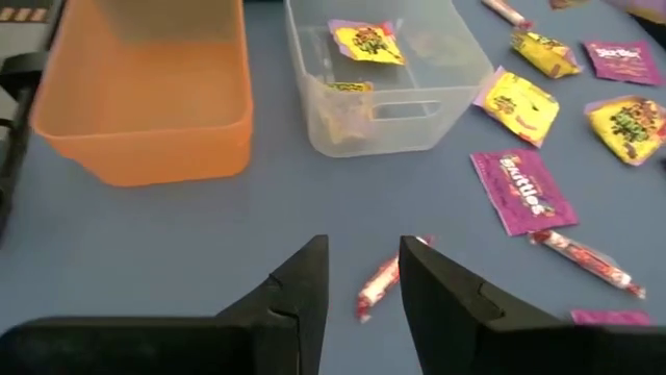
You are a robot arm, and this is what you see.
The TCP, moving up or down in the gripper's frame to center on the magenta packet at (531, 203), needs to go 5.7 cm down.
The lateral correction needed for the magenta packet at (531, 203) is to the right.
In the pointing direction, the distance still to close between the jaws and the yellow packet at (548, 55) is 30.7 cm.
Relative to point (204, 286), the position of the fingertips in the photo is higher.
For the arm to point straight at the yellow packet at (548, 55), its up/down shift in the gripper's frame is 6.4 cm up.
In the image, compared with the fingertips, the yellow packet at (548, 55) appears higher.
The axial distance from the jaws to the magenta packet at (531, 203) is 17.0 cm.
